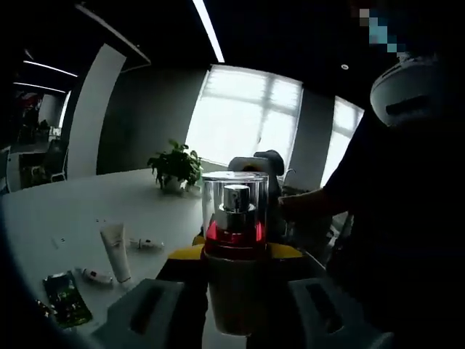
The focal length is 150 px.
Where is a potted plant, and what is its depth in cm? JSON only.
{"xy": [174, 168], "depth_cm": 97.6}
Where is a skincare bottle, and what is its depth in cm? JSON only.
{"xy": [234, 255], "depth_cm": 8.5}
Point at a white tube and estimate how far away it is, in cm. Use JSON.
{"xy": [116, 251], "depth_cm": 20.7}
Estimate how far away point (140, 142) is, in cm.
254.1
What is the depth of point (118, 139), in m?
2.533
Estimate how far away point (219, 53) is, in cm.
179.3
